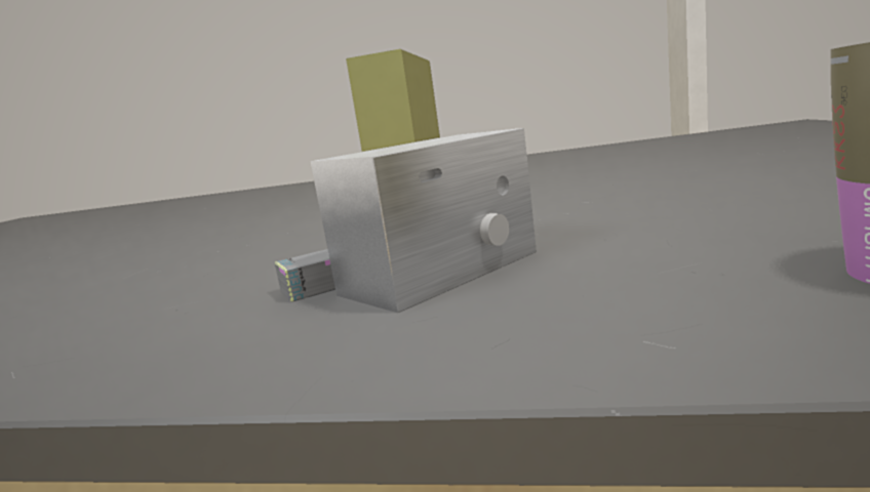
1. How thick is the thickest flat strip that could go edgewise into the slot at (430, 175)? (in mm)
6
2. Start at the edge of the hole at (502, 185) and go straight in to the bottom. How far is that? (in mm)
3
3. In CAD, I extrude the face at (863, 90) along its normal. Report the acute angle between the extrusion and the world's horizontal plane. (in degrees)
3
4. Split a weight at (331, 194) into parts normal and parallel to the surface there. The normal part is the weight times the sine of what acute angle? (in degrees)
0
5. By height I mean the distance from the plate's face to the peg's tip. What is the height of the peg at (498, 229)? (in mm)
7
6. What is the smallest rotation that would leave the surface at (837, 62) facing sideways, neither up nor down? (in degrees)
2
